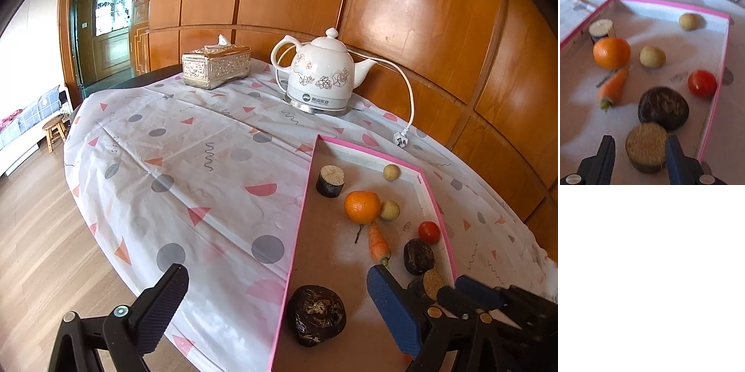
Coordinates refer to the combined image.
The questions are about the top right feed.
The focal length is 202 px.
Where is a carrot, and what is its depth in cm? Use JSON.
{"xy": [615, 86], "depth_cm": 19.8}
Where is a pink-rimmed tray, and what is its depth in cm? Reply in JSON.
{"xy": [721, 68], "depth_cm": 19.1}
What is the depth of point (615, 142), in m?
0.178
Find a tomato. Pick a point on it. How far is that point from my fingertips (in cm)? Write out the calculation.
Where the fingertips would meet: pixel (640, 142), depth: about 12.9 cm
Tomato: pixel (702, 82), depth: about 18.5 cm
Ahead = object depth - fingertip depth = 18.5 - 12.9 = 5.6 cm
Right of the fingertips: about 5.9 cm
Down from the fingertips: about -4.1 cm
Total distance = sqrt(ahead^2 + right^2 + down^2) = sqrt(5.6^2 + 5.9^2 + (-4.1)^2) = 9.1 cm
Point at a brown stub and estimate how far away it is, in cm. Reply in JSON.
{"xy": [646, 147], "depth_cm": 14.6}
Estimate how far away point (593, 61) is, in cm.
24.6
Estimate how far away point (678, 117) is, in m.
0.168
